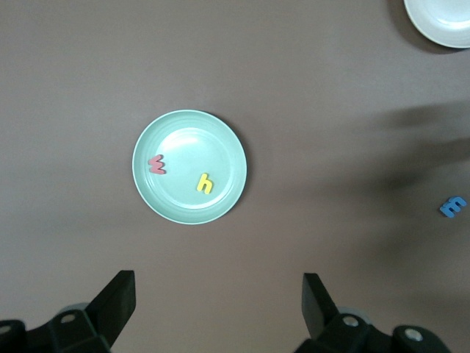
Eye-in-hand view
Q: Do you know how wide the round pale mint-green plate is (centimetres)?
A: About 20.0 centimetres.
